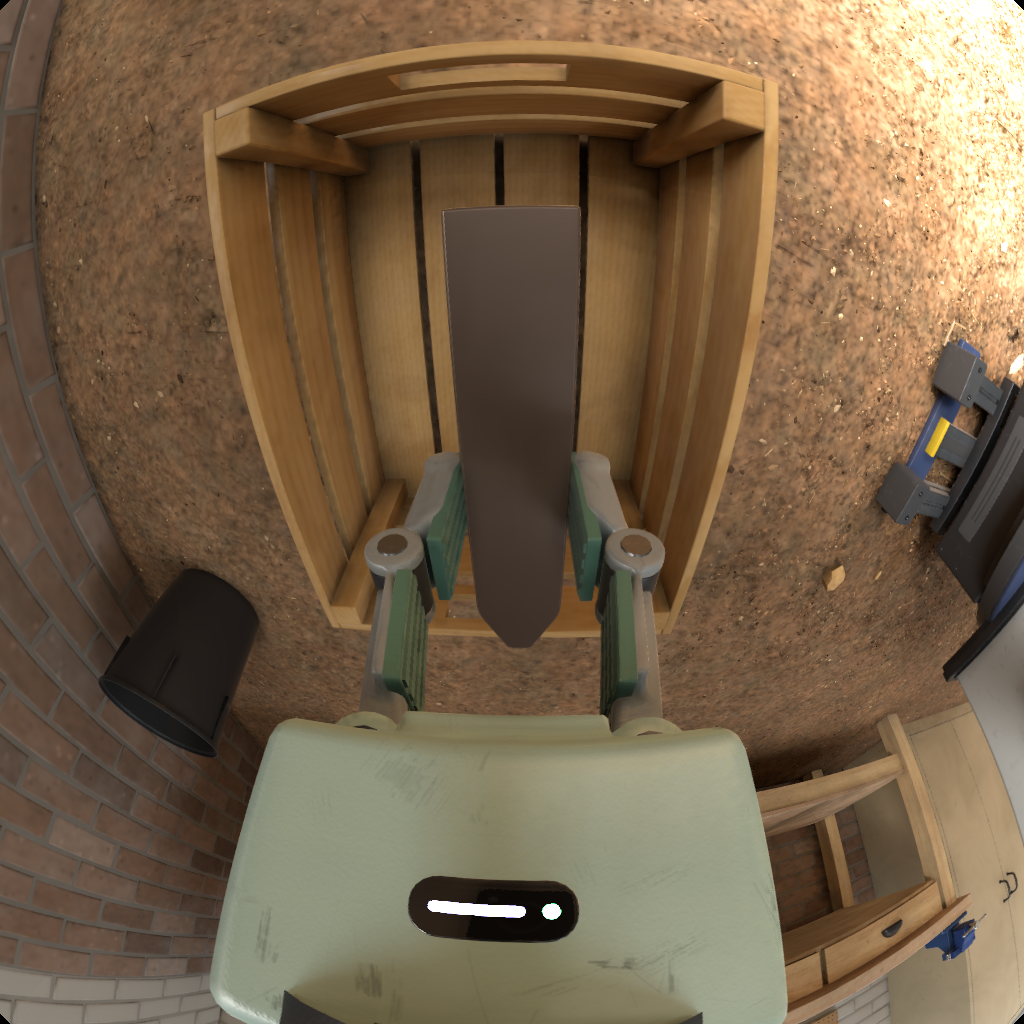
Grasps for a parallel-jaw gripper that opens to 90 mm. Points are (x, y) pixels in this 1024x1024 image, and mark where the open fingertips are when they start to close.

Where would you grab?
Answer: [[949, 402], [970, 347]]

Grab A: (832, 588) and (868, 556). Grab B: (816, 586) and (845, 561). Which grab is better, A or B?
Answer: B

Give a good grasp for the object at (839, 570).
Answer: [[813, 590], [849, 557]]

